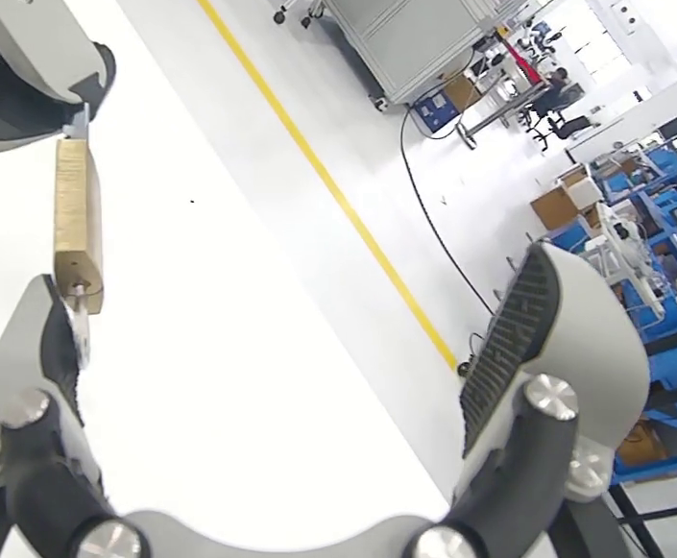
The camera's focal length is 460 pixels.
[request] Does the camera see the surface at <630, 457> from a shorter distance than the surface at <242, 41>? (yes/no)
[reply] no
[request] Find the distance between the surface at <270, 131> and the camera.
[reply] Its depth is about 203 cm.
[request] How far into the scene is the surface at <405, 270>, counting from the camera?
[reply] 241 cm.
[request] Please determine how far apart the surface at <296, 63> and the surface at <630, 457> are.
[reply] Roughly 290 cm in a straight line.
